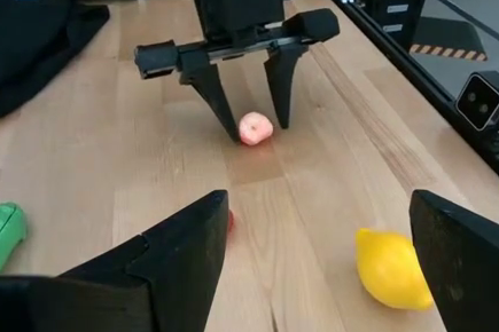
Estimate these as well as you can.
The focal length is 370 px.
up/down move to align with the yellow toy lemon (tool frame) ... 9 centimeters down
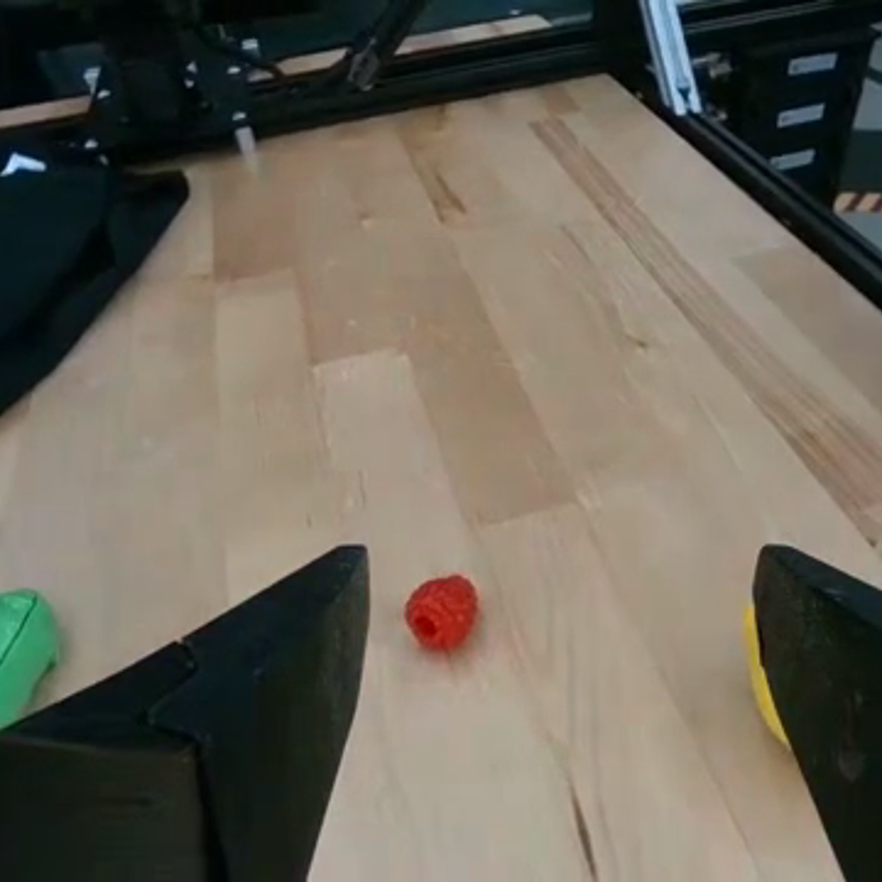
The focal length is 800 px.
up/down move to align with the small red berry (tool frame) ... 9 centimeters down
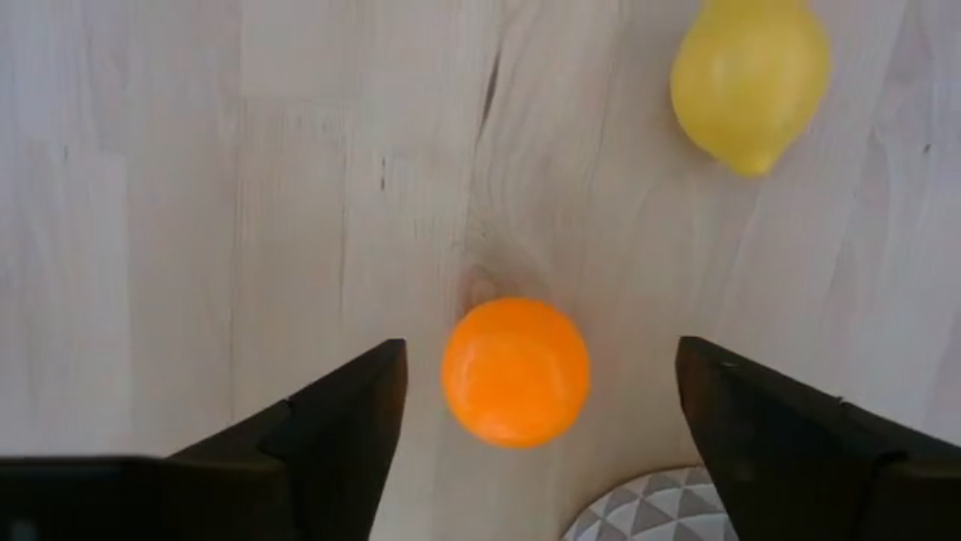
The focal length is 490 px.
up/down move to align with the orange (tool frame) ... 3 centimeters down
